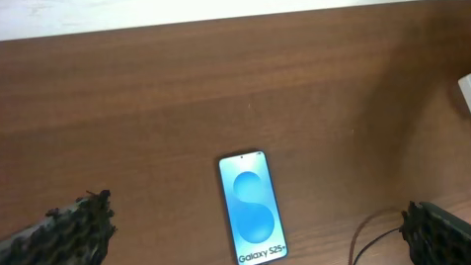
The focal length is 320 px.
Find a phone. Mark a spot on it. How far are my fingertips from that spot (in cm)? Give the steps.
Where the fingertips would meet: at (261, 216), depth ≈ 9.5 cm
Phone: at (260, 244), depth ≈ 46.0 cm
Forward = object depth - fingertip depth = 46.0 - 9.5 = 36.5 cm
Right of the fingertips ≈ -0.5 cm
Down from the fingertips ≈ 17.0 cm
Straight-line distance = √(forward² + right² + down²) = √(36.5² + (-0.5)² + 17.0²) = 40.3 cm
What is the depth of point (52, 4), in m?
0.450
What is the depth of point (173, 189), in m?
0.470
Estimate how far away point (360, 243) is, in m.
0.497
